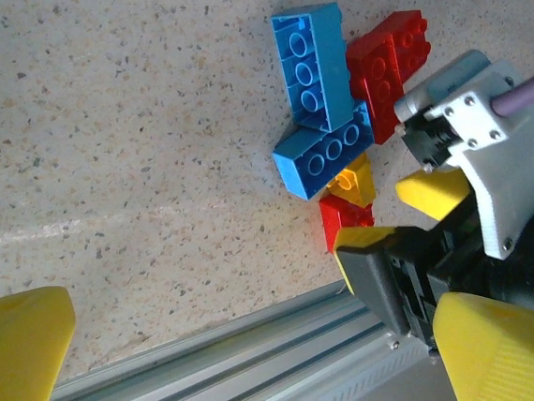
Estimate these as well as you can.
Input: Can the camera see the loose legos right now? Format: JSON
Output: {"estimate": true}
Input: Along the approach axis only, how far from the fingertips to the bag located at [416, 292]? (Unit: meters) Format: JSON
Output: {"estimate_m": null}
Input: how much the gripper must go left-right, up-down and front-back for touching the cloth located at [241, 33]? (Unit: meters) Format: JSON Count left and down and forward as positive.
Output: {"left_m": null, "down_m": null, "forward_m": null}
